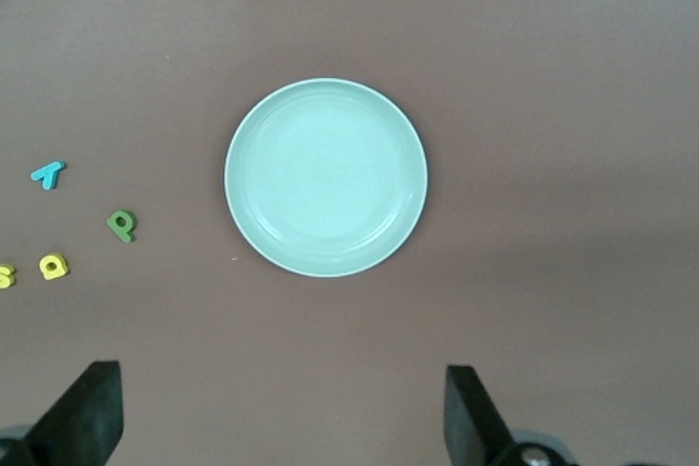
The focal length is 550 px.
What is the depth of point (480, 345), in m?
0.59
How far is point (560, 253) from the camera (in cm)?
57.1
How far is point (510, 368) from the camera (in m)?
0.60
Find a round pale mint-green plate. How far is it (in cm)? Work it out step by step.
Position in the image: (326, 159)
Endpoints: (225, 177), (426, 177)
Size in pixels = 426 − 225 = 201 px
Physical size ≈ 19.8 cm
Distance = focal length × physical size / size in pixels = 550 × 19.8 / 201 = 54.2 cm
